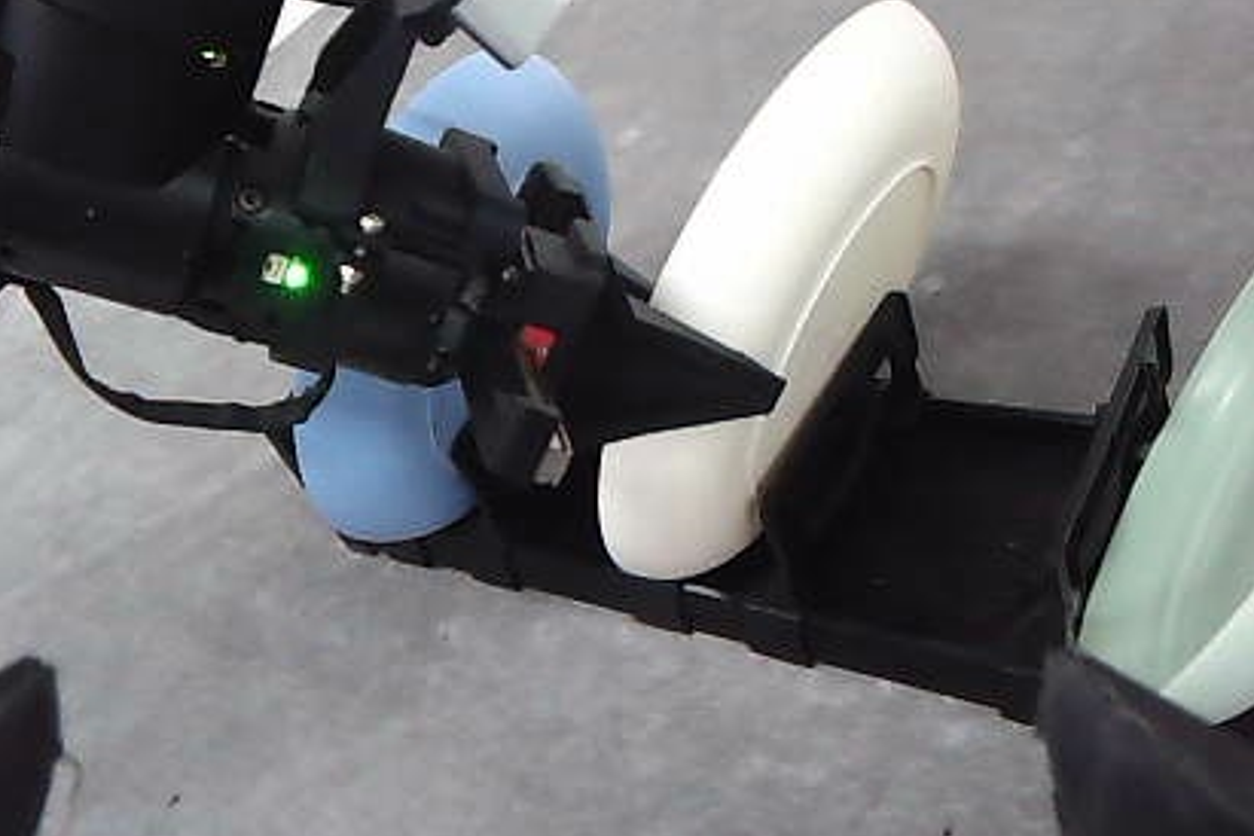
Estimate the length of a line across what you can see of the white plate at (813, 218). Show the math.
Physical size: about 18.3 cm
Edges: (614, 558), (932, 27)
Size in pixels = sqrt((932 - 614)^2 + (558 - 27)^2) = 619 px
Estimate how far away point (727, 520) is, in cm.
41.6
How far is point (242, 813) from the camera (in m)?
0.522
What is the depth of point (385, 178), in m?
0.328
